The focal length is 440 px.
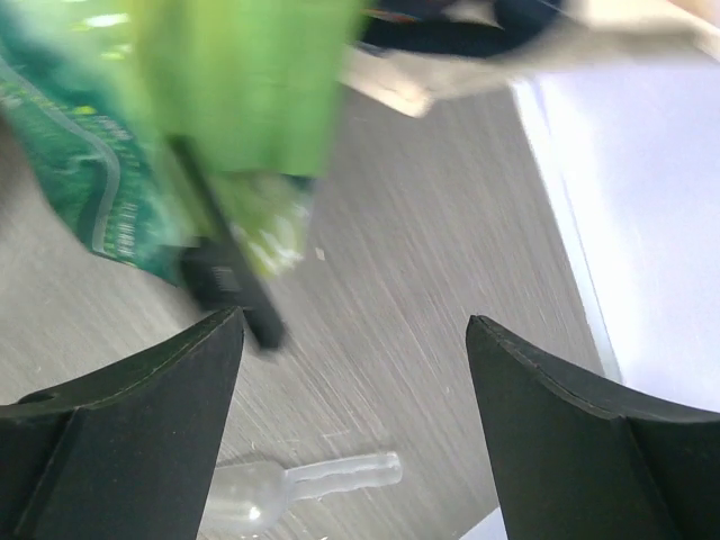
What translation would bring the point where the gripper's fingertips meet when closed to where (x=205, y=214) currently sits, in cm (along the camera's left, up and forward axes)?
(6.4, 4.2, 3.9)

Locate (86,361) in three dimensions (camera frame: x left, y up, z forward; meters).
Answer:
(0.215, -0.072, 0.341)

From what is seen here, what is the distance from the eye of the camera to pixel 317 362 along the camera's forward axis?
411 mm

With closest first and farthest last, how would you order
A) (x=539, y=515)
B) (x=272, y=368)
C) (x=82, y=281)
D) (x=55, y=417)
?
(x=55, y=417) < (x=539, y=515) < (x=82, y=281) < (x=272, y=368)

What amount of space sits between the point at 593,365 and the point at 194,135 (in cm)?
54.0

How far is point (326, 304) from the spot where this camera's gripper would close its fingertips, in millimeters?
254

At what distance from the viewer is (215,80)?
6.79 inches

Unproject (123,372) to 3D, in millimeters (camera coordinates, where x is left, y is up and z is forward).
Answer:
(49, -21, 90)

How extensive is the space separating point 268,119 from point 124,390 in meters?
0.136

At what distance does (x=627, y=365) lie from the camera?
562 mm

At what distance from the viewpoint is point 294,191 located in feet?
0.700

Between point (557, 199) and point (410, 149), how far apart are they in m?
0.184

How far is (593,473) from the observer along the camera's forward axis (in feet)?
0.227

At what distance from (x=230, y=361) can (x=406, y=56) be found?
0.275 metres

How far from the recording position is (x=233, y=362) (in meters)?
0.139

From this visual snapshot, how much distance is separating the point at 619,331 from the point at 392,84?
411 mm

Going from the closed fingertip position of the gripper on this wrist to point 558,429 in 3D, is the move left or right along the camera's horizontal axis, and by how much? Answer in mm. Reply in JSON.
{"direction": "right", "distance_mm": 39}

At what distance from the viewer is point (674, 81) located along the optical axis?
330mm

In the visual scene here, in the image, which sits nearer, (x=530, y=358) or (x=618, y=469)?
(x=618, y=469)

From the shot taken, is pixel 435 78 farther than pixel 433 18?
Yes

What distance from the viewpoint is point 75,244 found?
1.051 ft

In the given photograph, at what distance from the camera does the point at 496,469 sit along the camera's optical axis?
11.8 centimetres

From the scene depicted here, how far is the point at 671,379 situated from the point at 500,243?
0.275m

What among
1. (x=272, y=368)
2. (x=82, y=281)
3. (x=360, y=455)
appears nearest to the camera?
(x=82, y=281)

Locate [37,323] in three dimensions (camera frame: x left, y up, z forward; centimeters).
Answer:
(24.0, -4.0, 32.3)

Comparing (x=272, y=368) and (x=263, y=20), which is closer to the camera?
(x=263, y=20)

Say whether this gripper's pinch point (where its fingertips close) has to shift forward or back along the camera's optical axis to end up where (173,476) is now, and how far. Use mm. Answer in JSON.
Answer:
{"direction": "back", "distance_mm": 53}
